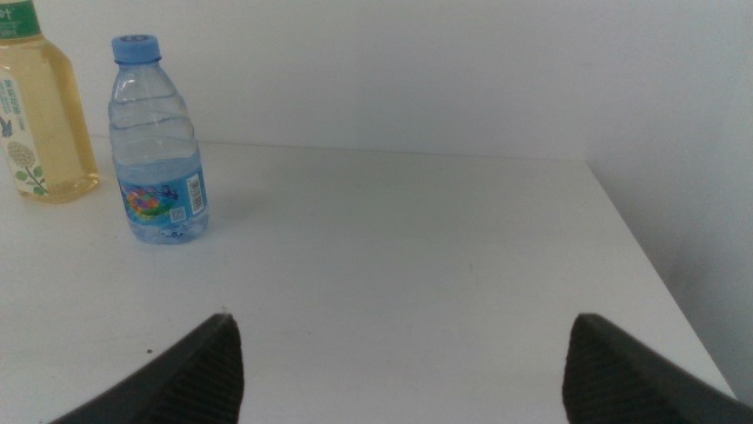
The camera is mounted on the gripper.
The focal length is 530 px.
Question: how far in front of the tool tip is the bottle at x=155, y=146, along the approach
A rough figure will do.
Answer: 0.29 m ahead.

Question: Please say if the bottle at x=155, y=146 is on the left or right of the tool.
Answer: Should be left.

